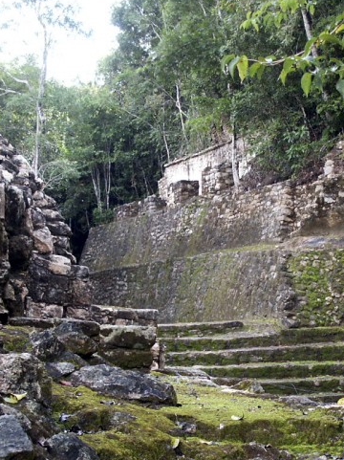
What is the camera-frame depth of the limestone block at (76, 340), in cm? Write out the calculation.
Opposite edges: (53, 331), (100, 331)
Physical size across the view ≈ 30.3 cm
Apparent size = 100 - 53 = 47 px
Focal length ≈ 670 px
Depth = focal length · physical size / apparent size = 670 · 30.3 / 47 = 431.9 cm
